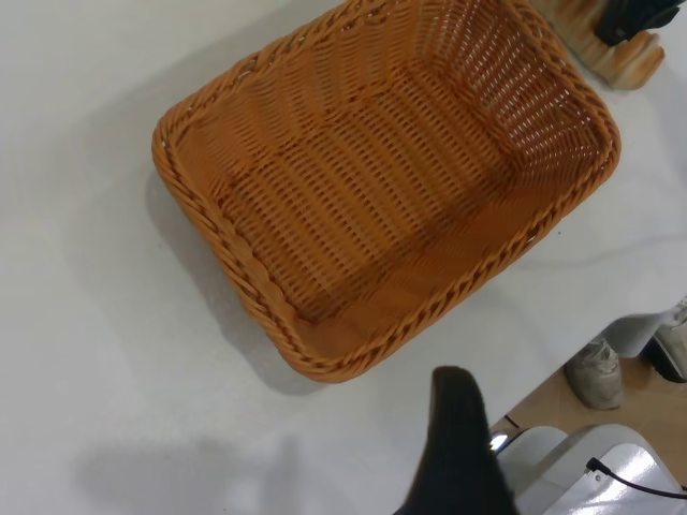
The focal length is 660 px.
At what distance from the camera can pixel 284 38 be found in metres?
0.438

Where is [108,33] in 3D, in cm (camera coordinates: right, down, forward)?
(-18.3, -17.6, 50.3)

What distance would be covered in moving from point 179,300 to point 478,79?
0.960 feet

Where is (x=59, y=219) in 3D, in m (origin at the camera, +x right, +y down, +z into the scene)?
(-0.203, -0.032, 0.462)

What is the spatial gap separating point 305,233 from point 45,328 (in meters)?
0.188

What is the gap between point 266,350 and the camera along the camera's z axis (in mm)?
476

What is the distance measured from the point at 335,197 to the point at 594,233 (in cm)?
23.2

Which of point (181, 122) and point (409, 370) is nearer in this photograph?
point (181, 122)

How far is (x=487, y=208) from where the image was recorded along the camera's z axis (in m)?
0.527

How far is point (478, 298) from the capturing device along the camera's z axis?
0.527 meters

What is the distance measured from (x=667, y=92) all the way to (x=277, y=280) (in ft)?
1.366

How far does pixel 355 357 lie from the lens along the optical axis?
1.294 ft

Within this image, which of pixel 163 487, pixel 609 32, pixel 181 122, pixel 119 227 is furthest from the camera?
pixel 609 32

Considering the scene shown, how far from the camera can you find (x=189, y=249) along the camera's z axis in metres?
0.479

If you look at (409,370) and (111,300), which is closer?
(111,300)

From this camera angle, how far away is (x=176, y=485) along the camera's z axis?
0.439 meters

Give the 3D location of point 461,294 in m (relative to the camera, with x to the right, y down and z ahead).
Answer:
(0.071, 0.019, 0.426)

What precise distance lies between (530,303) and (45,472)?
1.227 ft

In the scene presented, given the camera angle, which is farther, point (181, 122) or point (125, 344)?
point (125, 344)

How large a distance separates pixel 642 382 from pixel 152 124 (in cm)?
138.2

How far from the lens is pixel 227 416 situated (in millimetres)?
458

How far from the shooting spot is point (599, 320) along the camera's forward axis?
0.551m

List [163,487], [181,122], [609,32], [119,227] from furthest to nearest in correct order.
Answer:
[609,32]
[119,227]
[163,487]
[181,122]
